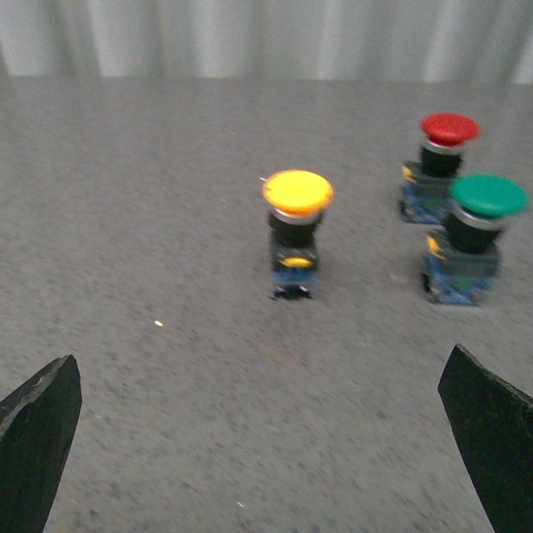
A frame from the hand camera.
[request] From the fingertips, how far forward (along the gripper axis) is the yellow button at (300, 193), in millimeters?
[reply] 160
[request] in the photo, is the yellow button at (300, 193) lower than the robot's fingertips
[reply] no
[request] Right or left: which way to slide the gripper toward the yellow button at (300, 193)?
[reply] right
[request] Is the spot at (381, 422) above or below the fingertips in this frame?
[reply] below
